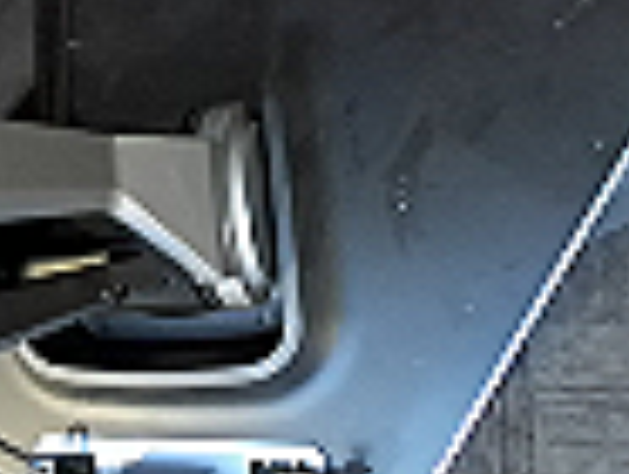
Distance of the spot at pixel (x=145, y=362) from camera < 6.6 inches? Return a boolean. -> False
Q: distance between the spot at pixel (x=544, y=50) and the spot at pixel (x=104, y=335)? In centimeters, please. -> 36.1 centimeters
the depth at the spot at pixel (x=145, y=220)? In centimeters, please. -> 25.1 centimeters
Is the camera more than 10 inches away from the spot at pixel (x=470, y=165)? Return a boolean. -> True
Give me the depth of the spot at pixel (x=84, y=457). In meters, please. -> 0.415 meters
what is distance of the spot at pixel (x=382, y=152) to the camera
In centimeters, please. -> 38.7 centimeters
